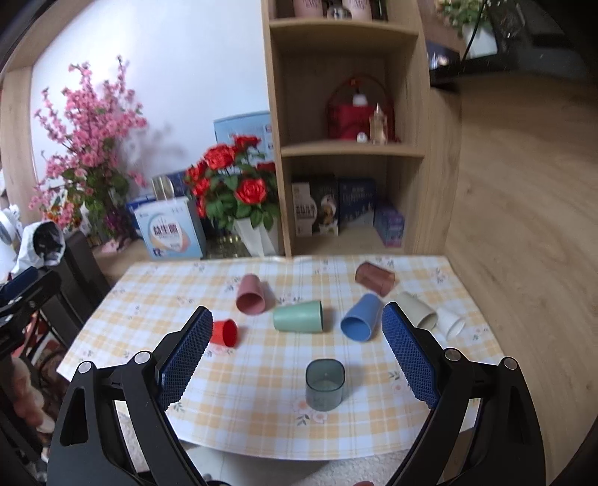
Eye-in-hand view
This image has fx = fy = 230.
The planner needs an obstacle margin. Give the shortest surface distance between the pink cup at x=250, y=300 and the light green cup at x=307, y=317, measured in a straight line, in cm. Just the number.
5.6

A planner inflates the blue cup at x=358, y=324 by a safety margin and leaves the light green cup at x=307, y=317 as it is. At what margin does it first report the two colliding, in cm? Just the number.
4.1

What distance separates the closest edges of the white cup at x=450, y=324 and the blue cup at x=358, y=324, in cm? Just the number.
13.5

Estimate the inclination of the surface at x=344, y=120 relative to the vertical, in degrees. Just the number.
6

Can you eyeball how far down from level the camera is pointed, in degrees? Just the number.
30

